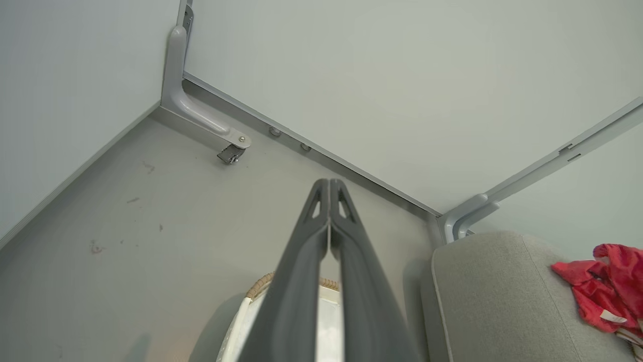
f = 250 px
Which is closer: the spot at [194, 289], the spot at [231, 17]?
For the spot at [194, 289] versus the spot at [231, 17], closer to the camera is the spot at [194, 289].

Which of the spot at [155, 64] and the spot at [514, 54] is the camera farther from?
Comparing how far the spot at [155, 64] and the spot at [514, 54] are from the camera, the farther is the spot at [514, 54].

The spot at [348, 177] or the spot at [454, 285], farther from camera?
Between the spot at [348, 177] and the spot at [454, 285], the object deeper in the scene is the spot at [348, 177].

Please report the distance between the lens and the spot at [558, 105]. In millimeters, please.
The spot at [558, 105] sits 569 mm from the camera.

